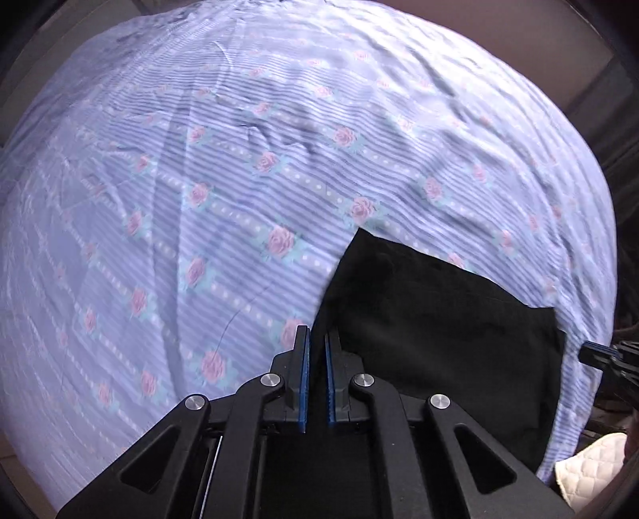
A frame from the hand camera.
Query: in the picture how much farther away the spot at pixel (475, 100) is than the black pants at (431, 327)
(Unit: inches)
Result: Estimated 1.6 inches.
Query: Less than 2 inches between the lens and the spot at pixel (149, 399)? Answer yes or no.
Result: No
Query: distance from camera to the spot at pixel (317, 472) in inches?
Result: It's about 4.2 inches away.
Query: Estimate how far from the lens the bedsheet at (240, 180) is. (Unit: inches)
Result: Approximately 5.8 inches.
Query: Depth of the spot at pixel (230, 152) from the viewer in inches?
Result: The depth is 6.0 inches.
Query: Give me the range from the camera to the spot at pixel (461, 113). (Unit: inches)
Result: Maybe 6.5 inches.
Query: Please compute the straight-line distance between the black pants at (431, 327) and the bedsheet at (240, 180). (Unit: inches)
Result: It's about 5.9 inches.
